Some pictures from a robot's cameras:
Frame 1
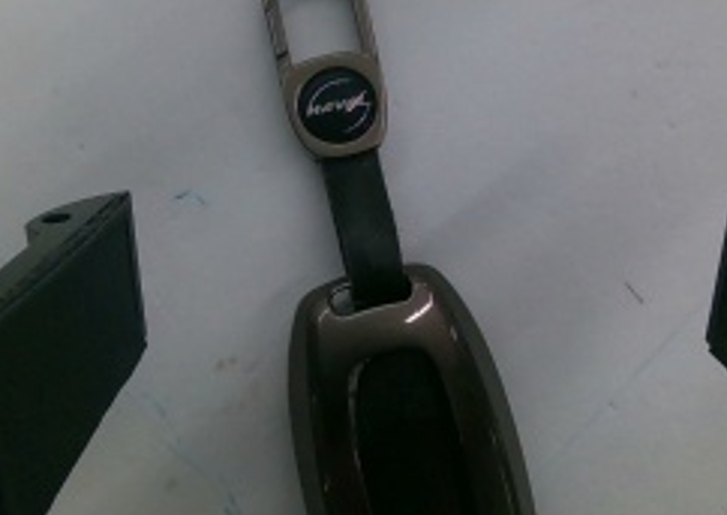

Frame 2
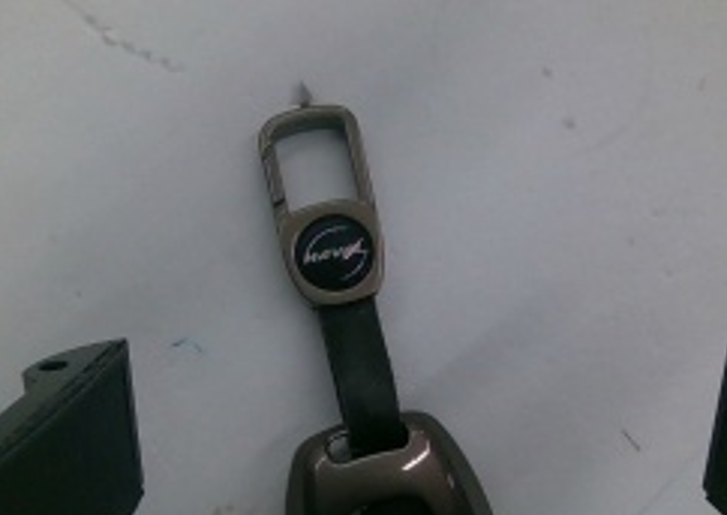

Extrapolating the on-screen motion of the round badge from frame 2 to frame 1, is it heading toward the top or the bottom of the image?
the top
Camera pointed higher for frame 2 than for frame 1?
yes
